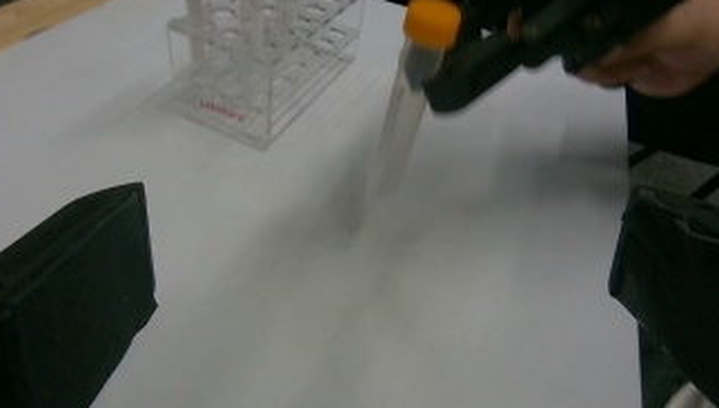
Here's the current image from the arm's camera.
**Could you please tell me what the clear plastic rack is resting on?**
A white surface

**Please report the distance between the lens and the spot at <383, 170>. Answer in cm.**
24.8 centimetres

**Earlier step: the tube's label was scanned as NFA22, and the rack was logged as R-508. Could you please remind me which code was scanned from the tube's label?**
The code scanned from the tube's label was NFA22.

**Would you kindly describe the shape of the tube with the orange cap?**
It is a long, slender cylinder.

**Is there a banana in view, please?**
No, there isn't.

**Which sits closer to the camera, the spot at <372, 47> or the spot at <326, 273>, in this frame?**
The spot at <326, 273>

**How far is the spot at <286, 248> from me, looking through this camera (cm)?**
28.5 centimetres

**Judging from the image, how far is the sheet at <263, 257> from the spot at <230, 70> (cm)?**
13.0 centimetres

